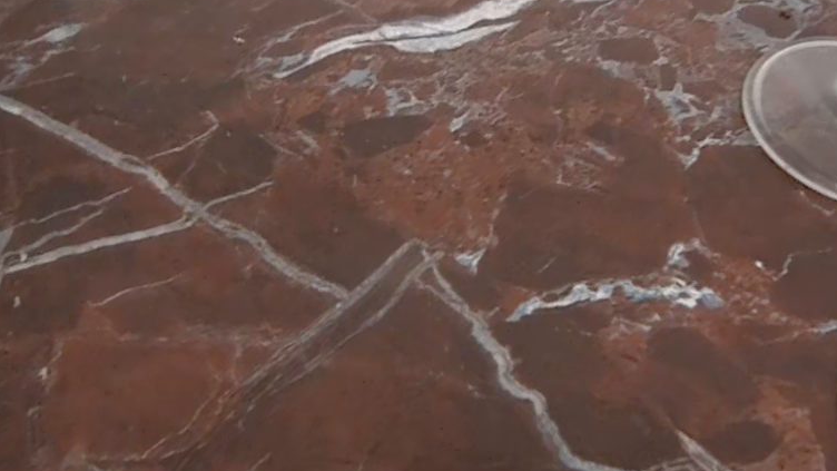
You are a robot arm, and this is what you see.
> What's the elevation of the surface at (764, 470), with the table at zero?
approximately 0.0 centimeters
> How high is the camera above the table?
approximately 16.8 centimeters
